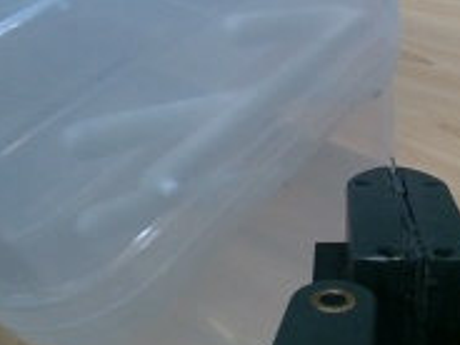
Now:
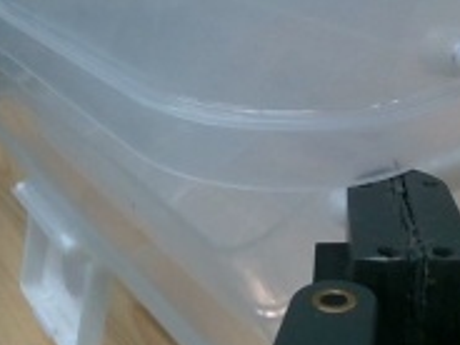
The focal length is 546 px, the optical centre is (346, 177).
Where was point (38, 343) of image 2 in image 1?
out of view
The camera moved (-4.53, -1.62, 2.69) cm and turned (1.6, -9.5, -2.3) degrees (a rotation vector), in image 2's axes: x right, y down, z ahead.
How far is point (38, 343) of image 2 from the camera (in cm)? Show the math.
Same point in image 1: out of view, so can't triangulate
Depth ~ 29.6 cm
